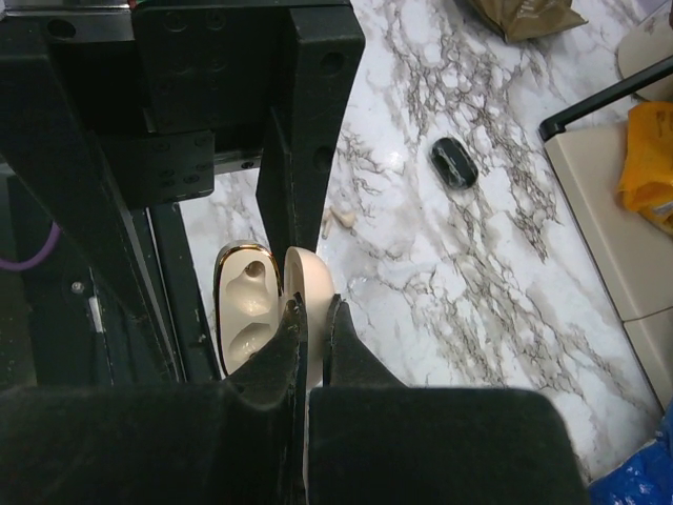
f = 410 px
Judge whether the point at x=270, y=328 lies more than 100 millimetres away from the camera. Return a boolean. true
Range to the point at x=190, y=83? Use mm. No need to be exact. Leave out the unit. 124
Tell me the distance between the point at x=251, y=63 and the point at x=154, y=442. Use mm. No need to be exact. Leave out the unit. 120
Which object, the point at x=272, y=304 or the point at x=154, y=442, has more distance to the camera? point at x=272, y=304
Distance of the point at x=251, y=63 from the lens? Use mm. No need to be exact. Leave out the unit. 125
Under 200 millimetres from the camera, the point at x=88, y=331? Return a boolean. false
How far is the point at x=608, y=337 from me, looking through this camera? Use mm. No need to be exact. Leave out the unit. 461
